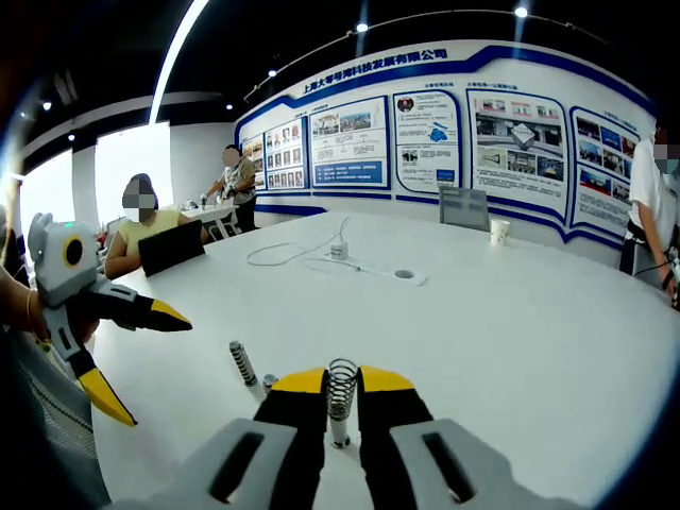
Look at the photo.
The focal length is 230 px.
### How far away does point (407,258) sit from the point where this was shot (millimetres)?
541 mm

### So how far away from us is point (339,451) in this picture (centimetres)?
13.6 cm

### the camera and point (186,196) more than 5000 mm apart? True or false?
false

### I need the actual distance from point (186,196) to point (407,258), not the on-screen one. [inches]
181.6 in

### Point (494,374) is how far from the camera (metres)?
0.190 m

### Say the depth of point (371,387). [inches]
3.4 in

